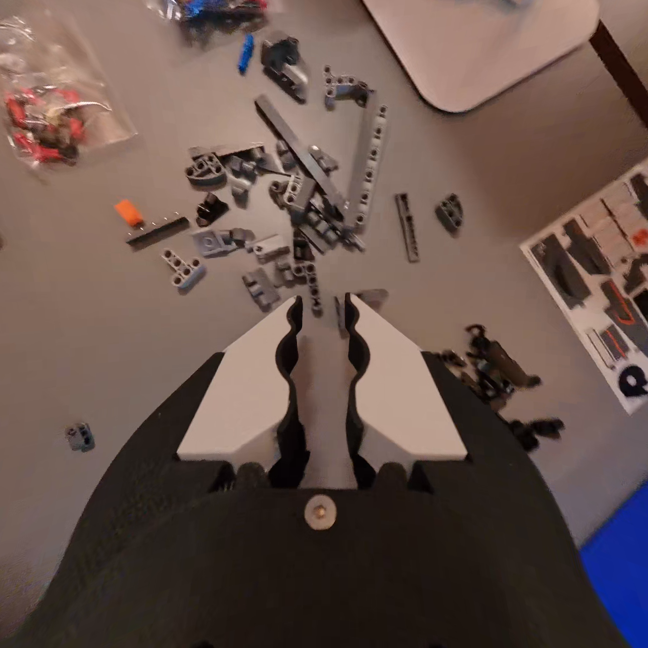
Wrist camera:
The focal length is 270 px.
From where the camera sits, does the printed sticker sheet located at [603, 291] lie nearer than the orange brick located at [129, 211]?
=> no
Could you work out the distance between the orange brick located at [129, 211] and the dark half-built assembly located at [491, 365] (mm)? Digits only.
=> 262
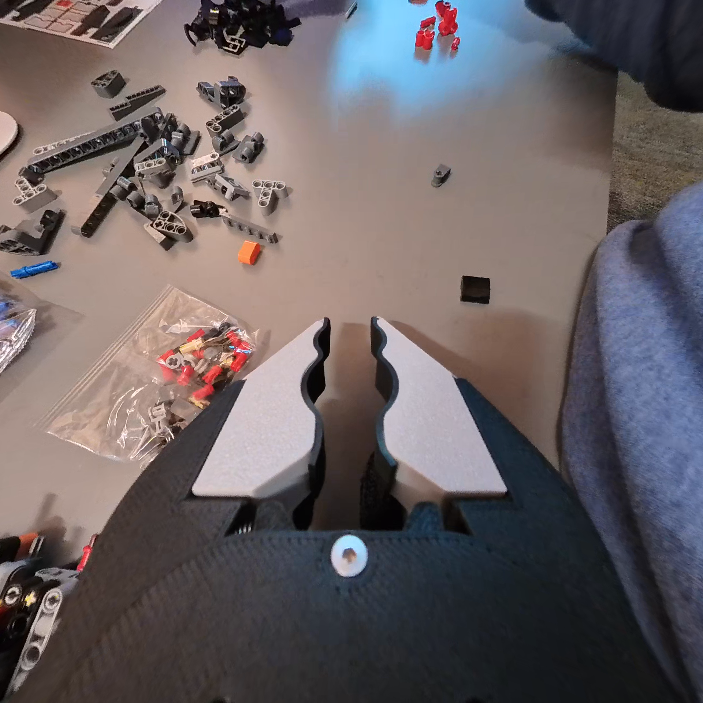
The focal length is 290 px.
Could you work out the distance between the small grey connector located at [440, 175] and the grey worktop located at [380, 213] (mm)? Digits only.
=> 48
